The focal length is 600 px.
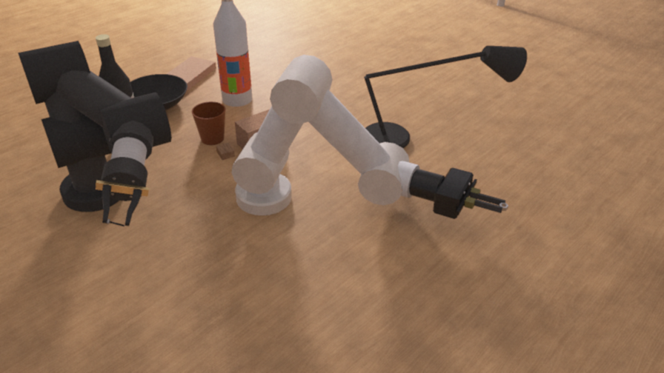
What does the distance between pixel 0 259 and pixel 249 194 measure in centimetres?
52.4

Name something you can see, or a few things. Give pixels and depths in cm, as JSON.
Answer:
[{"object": "bowl", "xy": [162, 86], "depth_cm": 175.0}, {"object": "cup", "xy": [210, 126], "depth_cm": 150.5}, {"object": "block", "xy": [225, 151], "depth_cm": 149.8}]

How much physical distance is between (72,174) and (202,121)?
0.335m

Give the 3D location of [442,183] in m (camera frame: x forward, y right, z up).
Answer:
(1.248, 0.231, 0.007)

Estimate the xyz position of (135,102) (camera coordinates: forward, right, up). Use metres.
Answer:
(1.215, -0.401, 0.171)

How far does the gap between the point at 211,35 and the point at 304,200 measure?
965 millimetres

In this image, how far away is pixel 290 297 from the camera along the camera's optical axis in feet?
3.770

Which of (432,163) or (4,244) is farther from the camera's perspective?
(432,163)

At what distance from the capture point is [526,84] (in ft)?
5.964

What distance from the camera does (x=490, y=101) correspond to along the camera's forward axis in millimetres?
1740

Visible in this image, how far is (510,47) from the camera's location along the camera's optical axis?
1454 mm

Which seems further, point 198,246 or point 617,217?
point 617,217

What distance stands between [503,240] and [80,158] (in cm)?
92.0

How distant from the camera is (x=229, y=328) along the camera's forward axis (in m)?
1.090

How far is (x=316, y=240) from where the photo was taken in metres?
1.273

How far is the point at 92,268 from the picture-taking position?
1.205 m

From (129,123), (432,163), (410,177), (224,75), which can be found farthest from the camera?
(224,75)

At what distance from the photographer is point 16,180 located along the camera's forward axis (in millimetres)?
1426
